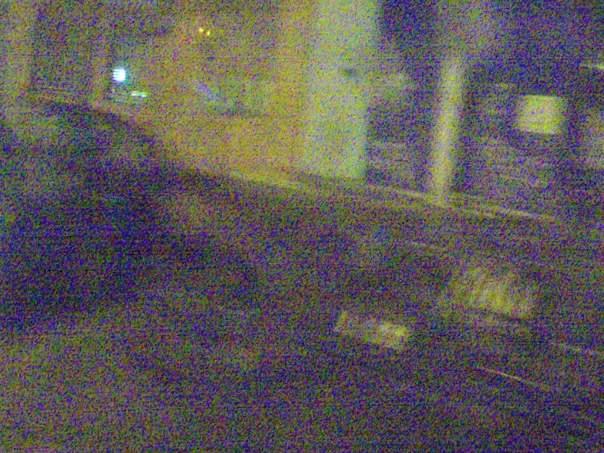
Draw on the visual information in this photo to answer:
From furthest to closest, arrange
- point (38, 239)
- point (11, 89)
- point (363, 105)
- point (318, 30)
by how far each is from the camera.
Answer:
point (11, 89)
point (363, 105)
point (318, 30)
point (38, 239)

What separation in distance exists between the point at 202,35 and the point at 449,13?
20.1ft

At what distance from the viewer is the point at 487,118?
13.2 m

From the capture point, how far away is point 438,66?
14.2 meters

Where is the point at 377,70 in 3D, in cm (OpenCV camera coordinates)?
(157, -317, 1575)

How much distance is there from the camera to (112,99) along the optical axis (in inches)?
802

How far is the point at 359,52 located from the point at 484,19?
12.4ft

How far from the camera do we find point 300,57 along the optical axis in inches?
611

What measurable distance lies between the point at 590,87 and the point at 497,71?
5.69ft

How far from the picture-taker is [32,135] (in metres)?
5.74

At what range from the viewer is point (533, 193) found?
40.4 ft

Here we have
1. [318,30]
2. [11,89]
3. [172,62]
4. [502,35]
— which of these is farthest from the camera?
[11,89]

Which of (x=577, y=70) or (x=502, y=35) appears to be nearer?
(x=577, y=70)

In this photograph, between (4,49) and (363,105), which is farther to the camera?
(4,49)

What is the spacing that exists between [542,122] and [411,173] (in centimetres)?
333

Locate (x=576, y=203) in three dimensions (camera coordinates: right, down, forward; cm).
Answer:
(464, -34, 1229)

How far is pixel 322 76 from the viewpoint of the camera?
51.6ft

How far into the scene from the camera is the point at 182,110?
1815 cm

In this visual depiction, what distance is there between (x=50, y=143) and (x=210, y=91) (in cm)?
1227

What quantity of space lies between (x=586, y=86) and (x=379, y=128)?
4853 millimetres

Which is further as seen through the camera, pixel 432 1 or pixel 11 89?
pixel 11 89

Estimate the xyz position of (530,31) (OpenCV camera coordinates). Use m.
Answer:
(3.91, -3.22, 12.37)

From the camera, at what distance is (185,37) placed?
59.3 ft
